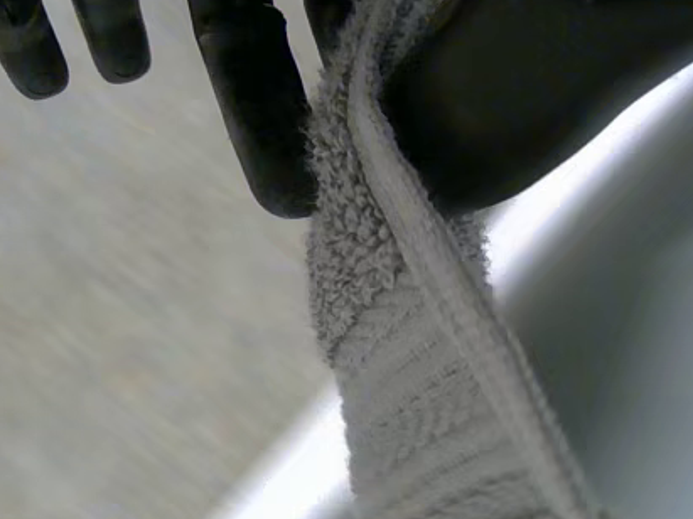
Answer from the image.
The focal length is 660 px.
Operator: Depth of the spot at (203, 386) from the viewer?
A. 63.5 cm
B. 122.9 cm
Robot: A
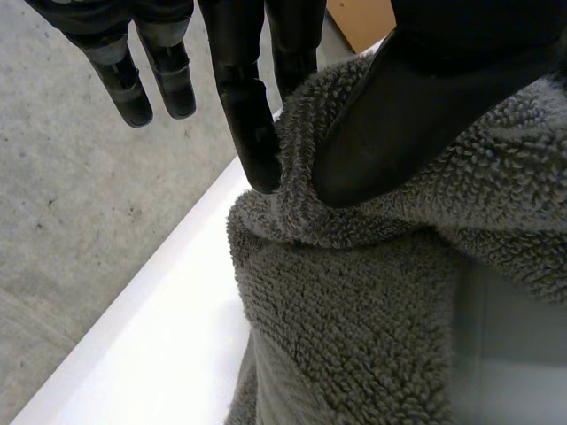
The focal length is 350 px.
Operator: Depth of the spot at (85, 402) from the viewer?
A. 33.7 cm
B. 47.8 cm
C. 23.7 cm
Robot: A
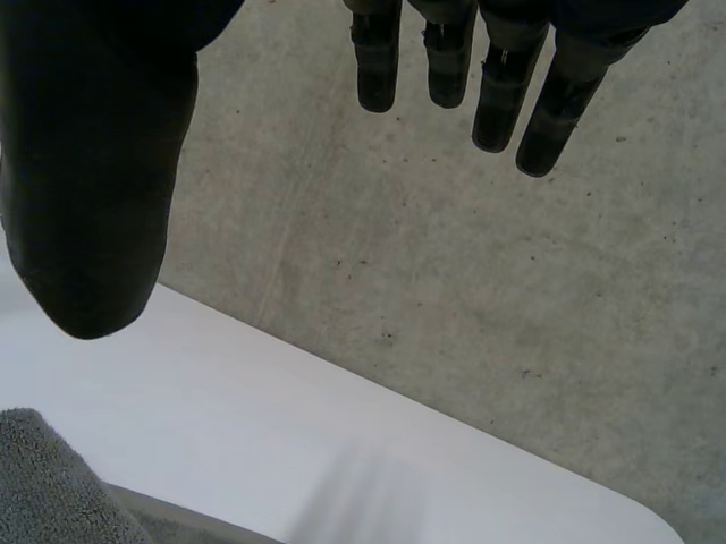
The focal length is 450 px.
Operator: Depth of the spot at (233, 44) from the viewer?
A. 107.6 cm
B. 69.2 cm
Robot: B
